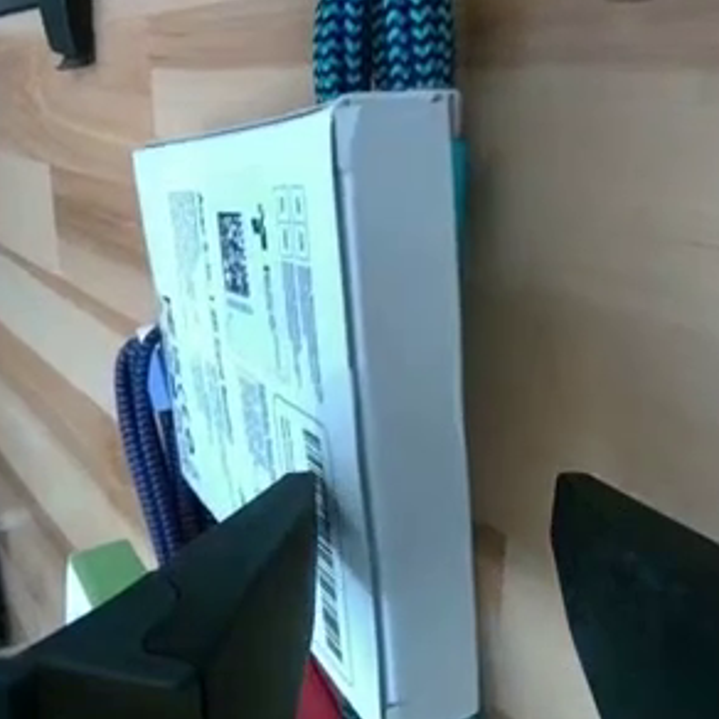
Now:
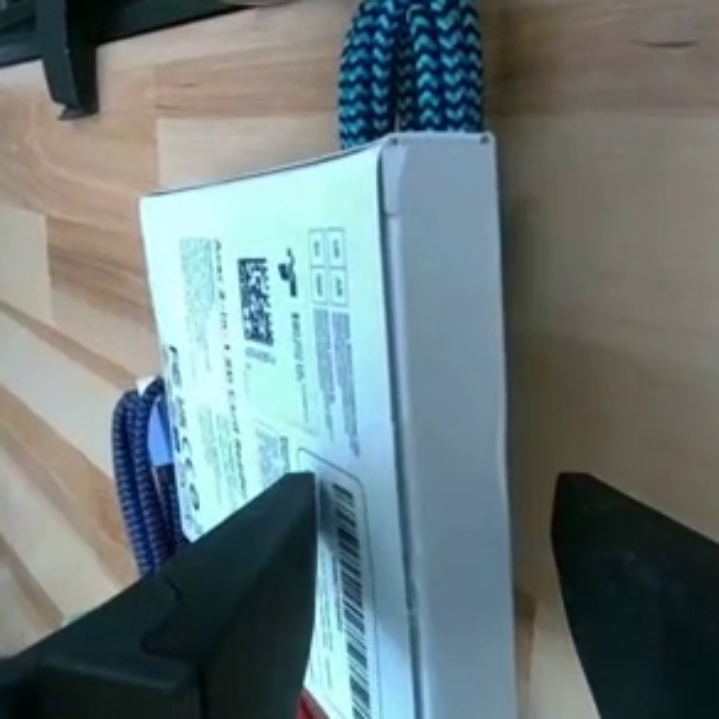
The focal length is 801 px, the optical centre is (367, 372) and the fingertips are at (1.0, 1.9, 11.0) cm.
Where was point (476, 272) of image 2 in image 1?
[430, 226]
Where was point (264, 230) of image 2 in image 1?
[238, 185]
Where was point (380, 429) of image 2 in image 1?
[340, 377]
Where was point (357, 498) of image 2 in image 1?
[322, 442]
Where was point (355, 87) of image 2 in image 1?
[328, 42]
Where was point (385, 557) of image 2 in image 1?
[347, 497]
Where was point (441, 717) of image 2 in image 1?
[400, 642]
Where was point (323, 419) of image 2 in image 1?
[293, 368]
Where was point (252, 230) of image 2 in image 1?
[228, 184]
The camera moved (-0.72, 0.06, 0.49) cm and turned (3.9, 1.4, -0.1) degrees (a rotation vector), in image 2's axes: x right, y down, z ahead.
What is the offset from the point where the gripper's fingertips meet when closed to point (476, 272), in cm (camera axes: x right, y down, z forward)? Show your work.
Same point in image 1: (430, 226)
Lens distortion: small
With the camera's turn undone = (430, 226) rotated by (-3.9, -1.4, 0.1) degrees = (410, 282)
Disparity in x = 410 - 476 = -66 px
Pixels from centre = 410 - 367 = 43 px
Depth = (focal length * move right - pixels from centre * move ahead) / disparity = (801 * (-0.72) - 43 * 0.49) / (-66) = (-576.72 - 21.07) / (-66) = -597.79 / (-66) = 9.1 cm
Right of the camera = (x - centre x) * depth / focal length = (476 - 367) * 9.1 / 801 = 1.2 cm
Down from the camera = (y - centre y) * depth / focal length = (272 - 372) * 9.1 / 801 = -1.1 cm
From the fingertips = (right, down, depth) - fingertips = (1.2, -1.1, 9.1) - (1.0, 1.9, 11.0) = (0.2, -3.0, -1.9) cm
Between the fingers? no
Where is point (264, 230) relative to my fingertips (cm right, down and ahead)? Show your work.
Same point in image 1: (238, 185)
Lens distortion: small
With the camera's turn undone = (238, 185) rotated by (-3.9, -1.4, 0.1) degrees = (220, 241)
Disparity in x = 220 - 264 = -44 px
Pixels from centre = 220 - 367 = -147 px
Depth = (focal length * move right - pixels from centre * move ahead) / disparity = (801 * (-0.72) - (-147) * 0.49) / (-44) = (-576.72 - (-72.03)) / (-44) = -504.69 / (-44) = 11.5 cm
Right of the camera = (x - centre x) * depth / focal length = (264 - 367) * 11.5 / 801 = -1.5 cm
Down from the camera = (y - centre y) * depth / focal length = (230 - 372) * 11.5 / 801 = -2.0 cm
From the fingertips = (right, down, depth) - fingertips = (-1.5, -2.0, 11.5) - (1.0, 1.9, 11.0) = (-2.5, -3.9, 0.5) cm
Between the fingers? no
